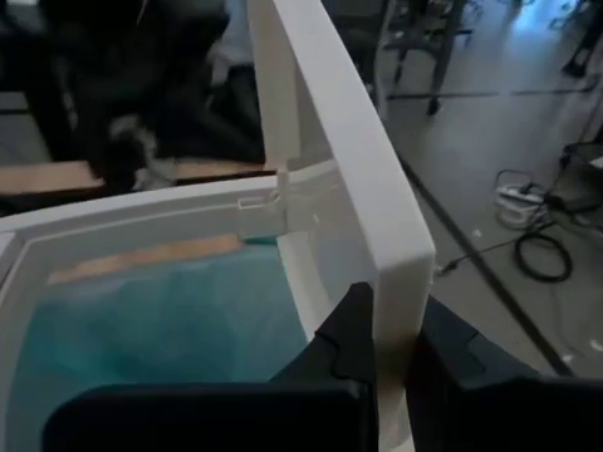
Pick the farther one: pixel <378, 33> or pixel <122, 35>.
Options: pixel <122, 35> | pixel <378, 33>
pixel <378, 33>

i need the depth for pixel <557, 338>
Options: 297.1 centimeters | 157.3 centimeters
157.3 centimeters

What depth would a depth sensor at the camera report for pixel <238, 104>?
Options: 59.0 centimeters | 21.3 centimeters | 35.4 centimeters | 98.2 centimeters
35.4 centimeters

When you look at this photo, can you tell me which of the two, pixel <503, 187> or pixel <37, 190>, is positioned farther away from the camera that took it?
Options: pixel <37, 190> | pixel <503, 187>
pixel <503, 187>

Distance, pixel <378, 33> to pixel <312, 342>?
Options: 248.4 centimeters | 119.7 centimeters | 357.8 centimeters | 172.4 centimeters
172.4 centimeters

